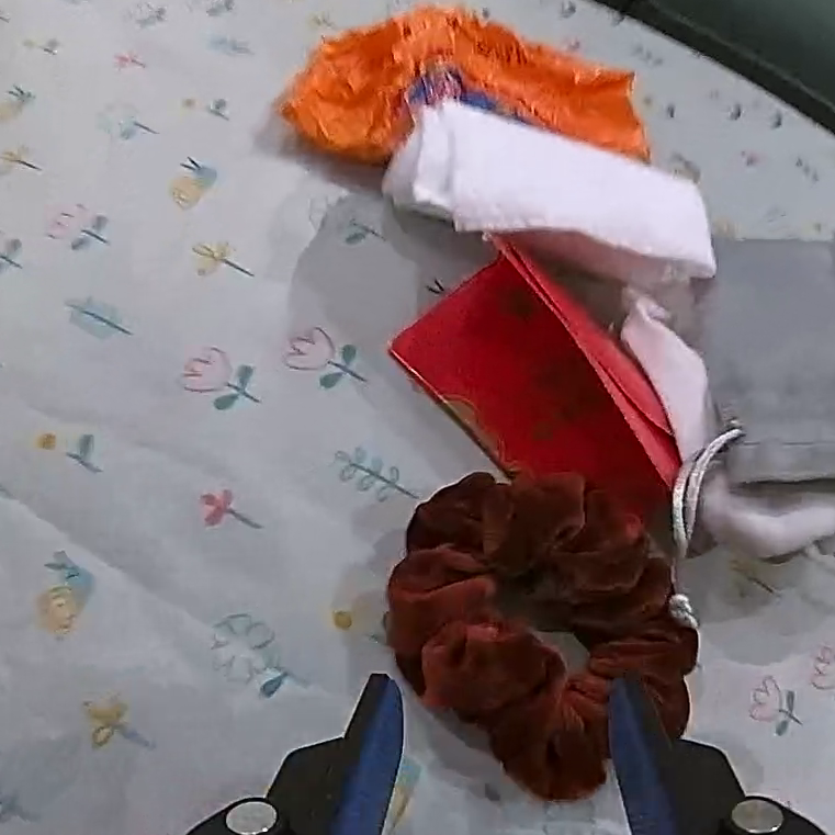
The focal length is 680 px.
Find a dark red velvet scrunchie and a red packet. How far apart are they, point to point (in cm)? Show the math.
Dark red velvet scrunchie: pixel (552, 540), depth ≈ 16.2 cm
Red packet: pixel (509, 352), depth ≈ 20.0 cm
Difference in the image plane ≈ 5.6 cm
Depth difference = 20.0 - 16.2 = 3.8 cm
Distance = √(difference in the image plane² + depth difference²) = √(5.6² + 3.8²) = 6.8 cm
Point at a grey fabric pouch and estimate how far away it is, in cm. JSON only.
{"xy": [808, 347], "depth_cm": 18.4}
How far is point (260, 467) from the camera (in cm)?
17.3
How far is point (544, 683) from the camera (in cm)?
15.4
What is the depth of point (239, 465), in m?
0.17
